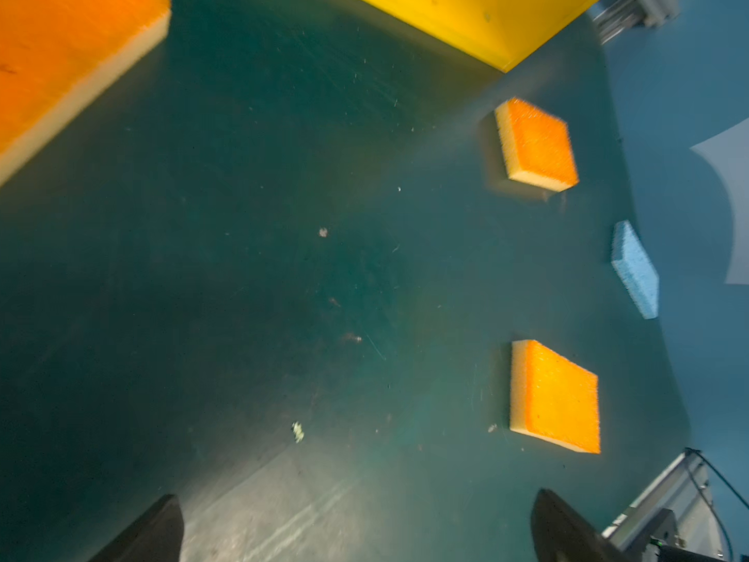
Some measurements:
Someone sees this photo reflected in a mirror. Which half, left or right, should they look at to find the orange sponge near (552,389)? left
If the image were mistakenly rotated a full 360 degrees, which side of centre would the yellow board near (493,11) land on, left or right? right
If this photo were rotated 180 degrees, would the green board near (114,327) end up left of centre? no
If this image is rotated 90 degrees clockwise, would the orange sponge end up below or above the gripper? below
